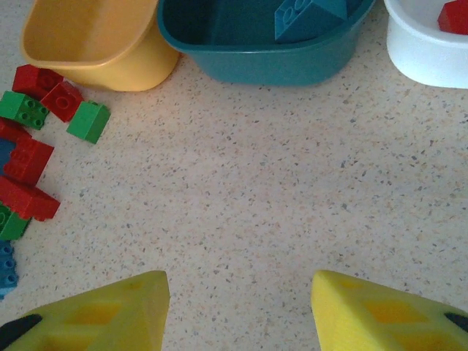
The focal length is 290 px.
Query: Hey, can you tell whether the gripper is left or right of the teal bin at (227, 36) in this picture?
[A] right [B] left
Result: [A] right
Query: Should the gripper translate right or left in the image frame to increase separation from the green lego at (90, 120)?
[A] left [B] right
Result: [B] right
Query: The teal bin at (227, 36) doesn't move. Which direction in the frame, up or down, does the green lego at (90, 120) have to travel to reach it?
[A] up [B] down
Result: [A] up
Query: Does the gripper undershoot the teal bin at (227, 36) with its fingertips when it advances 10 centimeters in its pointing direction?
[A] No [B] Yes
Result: [B] Yes
